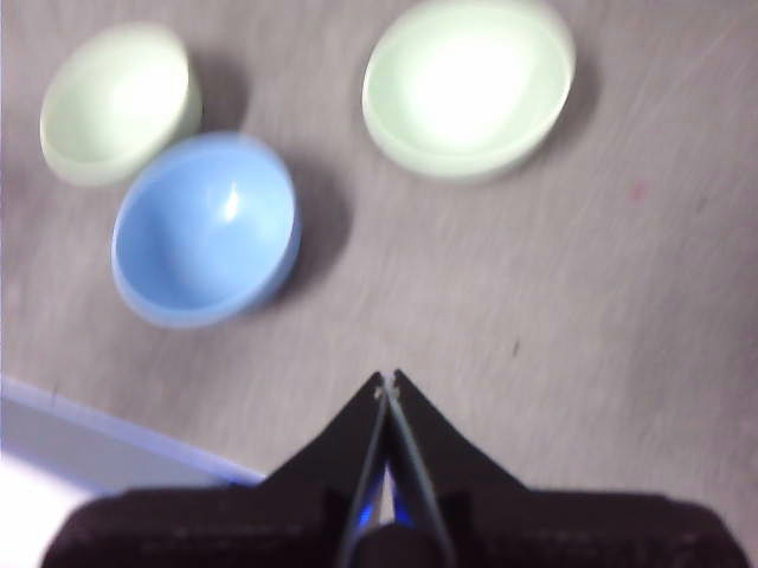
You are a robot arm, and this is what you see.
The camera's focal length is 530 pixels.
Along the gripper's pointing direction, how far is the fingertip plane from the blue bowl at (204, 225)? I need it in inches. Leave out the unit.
11.6

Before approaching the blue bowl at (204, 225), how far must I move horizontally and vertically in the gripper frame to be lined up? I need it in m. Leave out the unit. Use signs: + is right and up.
(-0.145, -0.039)

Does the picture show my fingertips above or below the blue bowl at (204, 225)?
below

